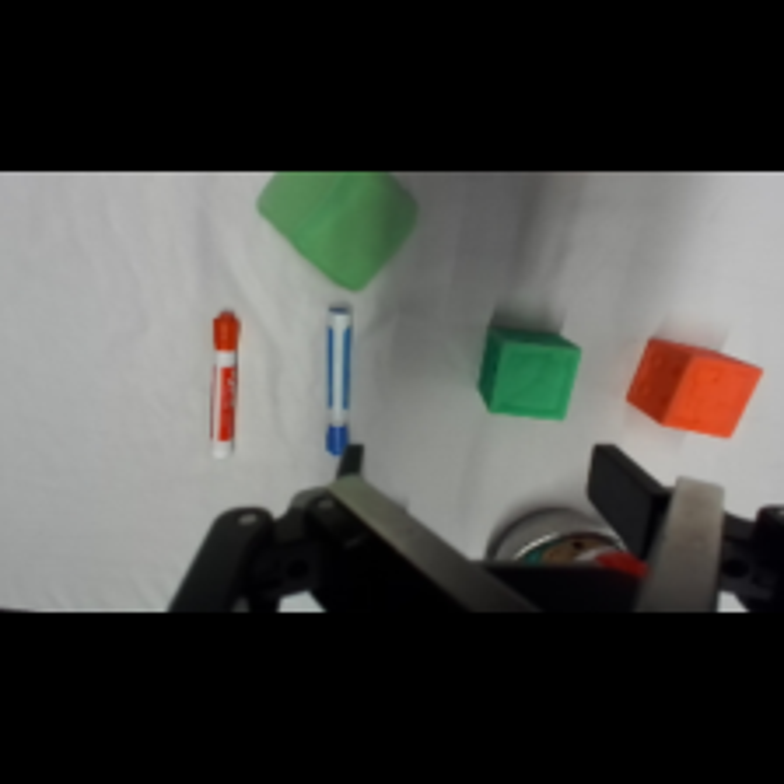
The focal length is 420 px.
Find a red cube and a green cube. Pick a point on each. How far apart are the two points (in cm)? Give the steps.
Red cube: at (694, 386), depth ~ 29.6 cm
Green cube: at (530, 369), depth ~ 29.7 cm
Difference in the image plane ~ 11.6 cm
Depth difference = 29.7 - 29.6 = 0.1 cm
Straight-line distance = sqrt(difference in the image plane**2 + depth difference**2) = sqrt(11.6**2 + 0.1**2) = 11.6 cm
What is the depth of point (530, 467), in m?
0.377
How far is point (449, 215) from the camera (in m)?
0.310
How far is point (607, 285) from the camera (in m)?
0.326
